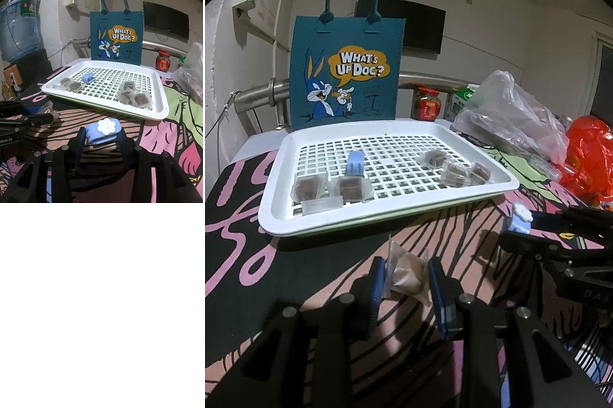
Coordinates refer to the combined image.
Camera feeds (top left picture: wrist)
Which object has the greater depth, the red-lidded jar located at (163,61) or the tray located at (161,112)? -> The red-lidded jar.
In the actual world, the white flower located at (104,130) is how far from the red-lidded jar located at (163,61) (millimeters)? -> ~472 mm.
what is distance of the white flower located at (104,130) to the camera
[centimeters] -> ~10.2 cm.
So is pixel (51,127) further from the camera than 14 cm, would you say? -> Yes.
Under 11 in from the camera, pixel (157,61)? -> No.
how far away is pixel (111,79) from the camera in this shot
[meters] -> ~0.293 m.
